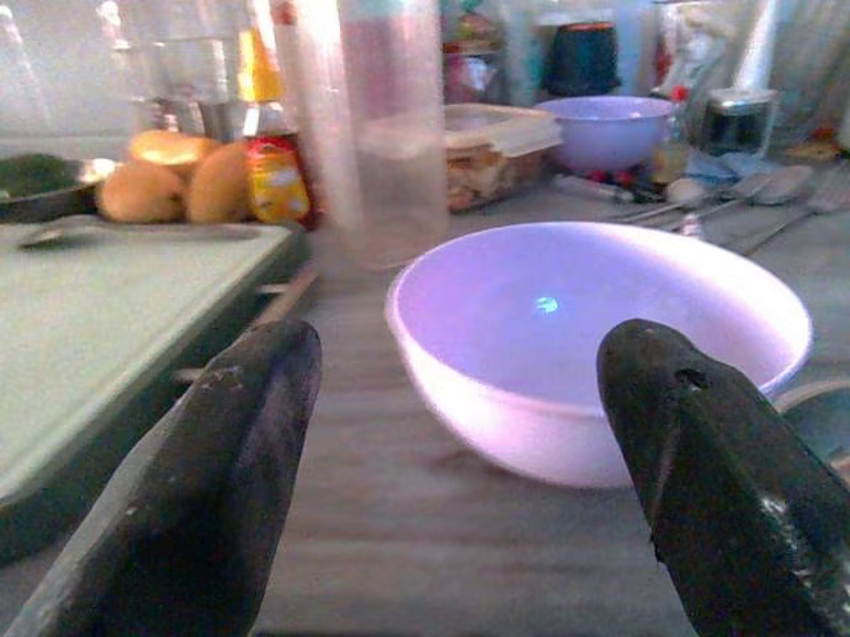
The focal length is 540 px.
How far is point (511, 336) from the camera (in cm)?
24.8
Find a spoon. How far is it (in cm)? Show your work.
Position in the image: (67, 231)
Edges: (30, 233), (232, 224)
Size in the image = √((232 - 30)² + (233 - 224)²) = 202 px
True size ≈ 15.6 cm
Depth = focal length × true size / size in the image = 540 × 15.6 / 202 = 41.7 cm
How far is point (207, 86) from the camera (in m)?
0.643
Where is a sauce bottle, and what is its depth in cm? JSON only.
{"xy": [279, 185], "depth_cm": 43.7}
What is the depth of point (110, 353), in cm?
26.7
